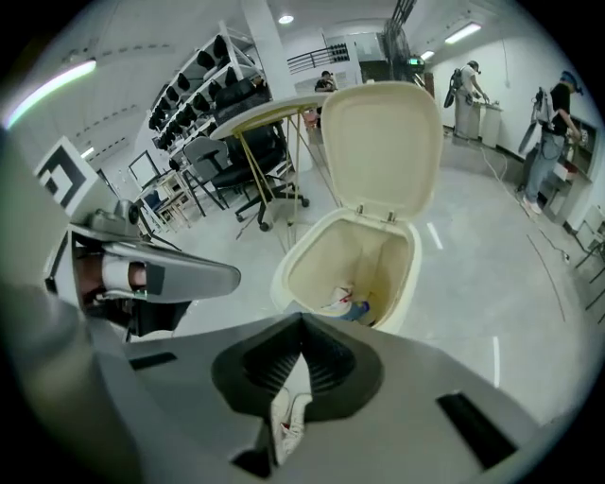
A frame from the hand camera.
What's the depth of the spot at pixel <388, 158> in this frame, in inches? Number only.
8.1
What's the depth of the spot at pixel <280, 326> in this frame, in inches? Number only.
3.3
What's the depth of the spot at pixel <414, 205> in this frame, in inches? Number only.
8.8
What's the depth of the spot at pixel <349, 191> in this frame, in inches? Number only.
11.3
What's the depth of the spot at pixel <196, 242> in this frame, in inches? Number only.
48.1
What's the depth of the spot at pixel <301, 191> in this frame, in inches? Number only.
53.7
